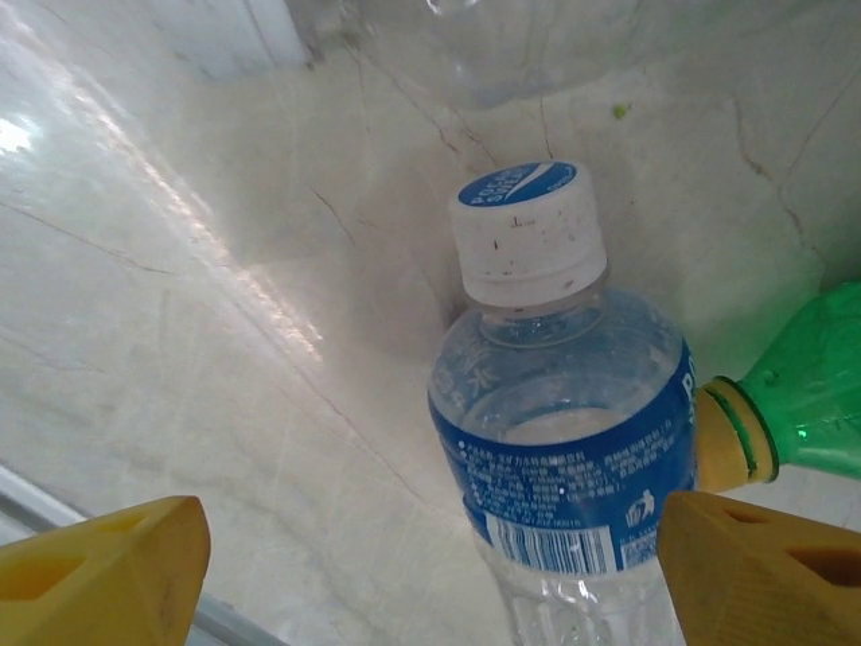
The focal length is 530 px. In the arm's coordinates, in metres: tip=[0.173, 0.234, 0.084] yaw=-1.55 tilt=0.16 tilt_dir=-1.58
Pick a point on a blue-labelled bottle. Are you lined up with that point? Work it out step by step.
Blue-labelled bottle: at (567, 444)
Where the gripper would land: (391, 335)
Error right in the picture ≈ 0.029 m
Error up in the picture ≈ 0.004 m
Picture right, in the arm's axes = (cos(yaw), sin(yaw)) = (cos(-1.55), sin(-1.55)) = (0.021, -1.000)
Picture up, in the arm's axes = (-sin(yaw), cos(yaw)) = (1.000, 0.021)
Move = error right · picture right + error up · picture up = 0.029 · (0.021, -1.000) + 0.004 · (1.000, 0.021) = (0.005, -0.029) m
New position = tip + move = (0.173, 0.234) + (0.005, -0.029) = (0.178, 0.205) m
Distance to move = √(0.005² + (-0.029)²) = 0.029 m
Lined up (within 0.02 m)? 0.029 ≥ 0.02, so no
